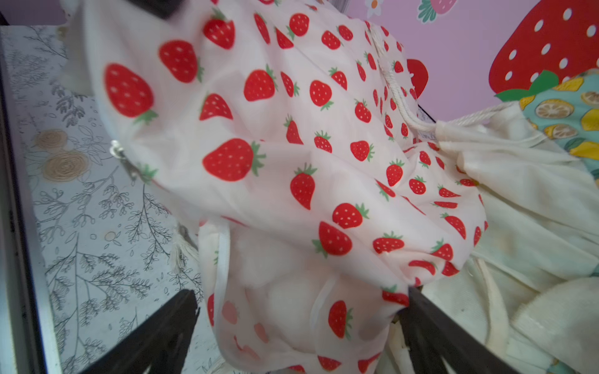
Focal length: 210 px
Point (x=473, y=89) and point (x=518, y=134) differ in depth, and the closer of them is point (x=518, y=134).
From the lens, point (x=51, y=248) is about 0.194m away.
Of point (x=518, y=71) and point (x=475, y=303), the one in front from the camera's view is point (x=475, y=303).
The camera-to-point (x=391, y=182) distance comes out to 0.185m.
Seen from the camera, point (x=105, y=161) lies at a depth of 0.247m.
